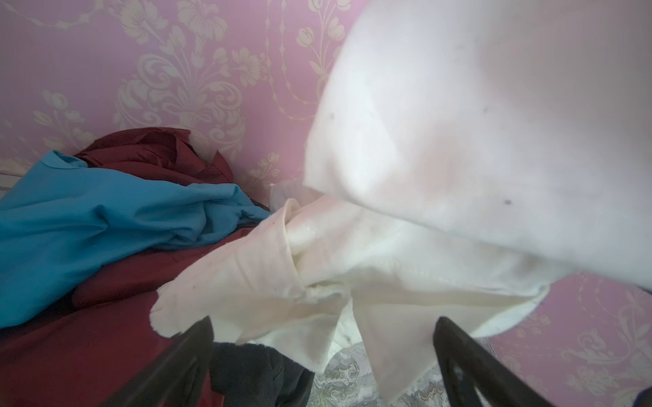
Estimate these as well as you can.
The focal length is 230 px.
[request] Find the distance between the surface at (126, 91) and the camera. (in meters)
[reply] 0.308
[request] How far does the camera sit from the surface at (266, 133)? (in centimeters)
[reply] 40.8
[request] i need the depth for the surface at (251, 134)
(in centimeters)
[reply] 40.0
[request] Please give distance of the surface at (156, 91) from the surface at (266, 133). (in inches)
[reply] 6.3
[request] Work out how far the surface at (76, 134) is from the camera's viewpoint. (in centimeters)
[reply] 33.4
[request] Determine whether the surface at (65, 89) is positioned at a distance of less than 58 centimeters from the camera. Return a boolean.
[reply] true
